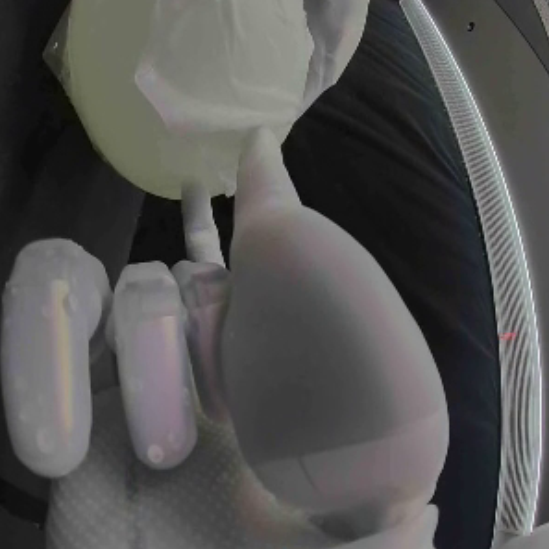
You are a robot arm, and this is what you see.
The camera sees point x=472, y=185 at a depth of 48.6 inches.
Judging by eye, point x=429, y=167 is 44.2 inches from the camera.
Of point x=56, y=213 and point x=453, y=211, nearest the camera position is point x=56, y=213.
Point x=435, y=4 appears at a camera distance of 49.6 inches.
The real-world distance between point x=472, y=185 and point x=453, y=211 is approximately 13.5 inches.
Taking depth into account, point x=435, y=121 and point x=405, y=106 are 10.9 inches apart.
A string stretched from point x=56, y=213 to point x=429, y=167 would measure 57.2 inches.
The estimated depth of point x=435, y=121 from the camera is 49.5 inches.
